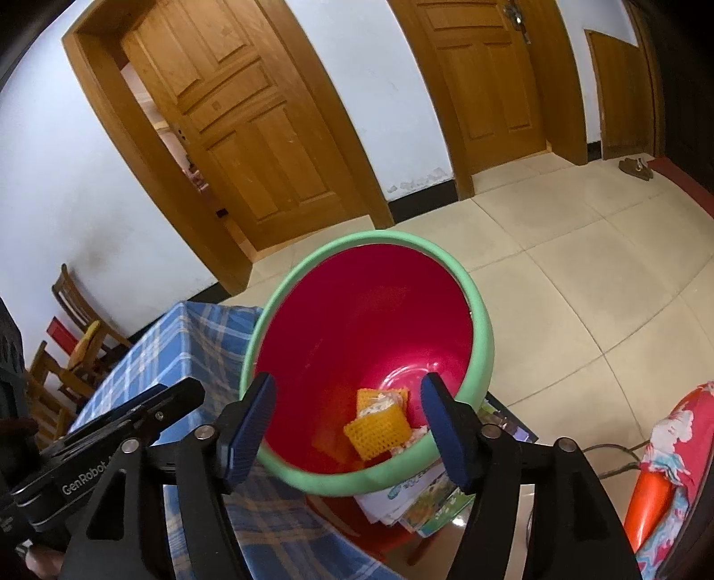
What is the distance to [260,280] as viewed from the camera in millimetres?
1486

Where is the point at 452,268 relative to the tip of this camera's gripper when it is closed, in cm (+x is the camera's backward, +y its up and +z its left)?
(-8.5, 6.6, -8.2)

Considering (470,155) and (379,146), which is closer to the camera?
(379,146)

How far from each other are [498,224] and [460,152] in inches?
14.90

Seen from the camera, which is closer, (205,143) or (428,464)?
(428,464)

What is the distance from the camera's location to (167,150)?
1.045 metres

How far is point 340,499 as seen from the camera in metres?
0.354

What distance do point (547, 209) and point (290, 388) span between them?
4.169ft

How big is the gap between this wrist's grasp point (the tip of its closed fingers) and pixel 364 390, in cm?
32.1

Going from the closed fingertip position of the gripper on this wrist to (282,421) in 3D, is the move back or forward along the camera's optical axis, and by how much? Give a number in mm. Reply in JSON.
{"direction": "forward", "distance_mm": 145}

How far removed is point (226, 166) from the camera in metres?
1.294

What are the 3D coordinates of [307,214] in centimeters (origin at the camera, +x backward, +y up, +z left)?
(-151.2, 51.8, 24.5)

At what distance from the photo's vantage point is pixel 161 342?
352 mm

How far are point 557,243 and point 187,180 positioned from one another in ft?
5.824

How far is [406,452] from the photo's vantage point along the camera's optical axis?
14.8cm

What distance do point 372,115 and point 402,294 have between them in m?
0.971

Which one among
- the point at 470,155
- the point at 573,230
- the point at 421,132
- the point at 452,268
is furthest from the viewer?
the point at 470,155

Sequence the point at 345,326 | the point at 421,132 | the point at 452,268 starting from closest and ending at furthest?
1. the point at 452,268
2. the point at 345,326
3. the point at 421,132

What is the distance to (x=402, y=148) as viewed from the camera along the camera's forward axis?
104.5cm

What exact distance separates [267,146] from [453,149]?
3.001ft

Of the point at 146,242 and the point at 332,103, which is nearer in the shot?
the point at 332,103

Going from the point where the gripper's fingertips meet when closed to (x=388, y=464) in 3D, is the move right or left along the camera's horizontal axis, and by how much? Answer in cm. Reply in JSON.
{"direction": "right", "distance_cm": 2.2}

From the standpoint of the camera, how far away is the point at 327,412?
0.371 m

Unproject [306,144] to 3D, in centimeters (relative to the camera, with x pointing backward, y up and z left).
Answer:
(-119.4, 80.0, 21.7)

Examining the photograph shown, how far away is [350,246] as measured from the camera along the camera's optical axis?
0.296 metres

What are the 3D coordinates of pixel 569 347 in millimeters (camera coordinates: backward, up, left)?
(-591, -120, -616)

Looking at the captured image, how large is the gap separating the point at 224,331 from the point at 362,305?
0.273 meters
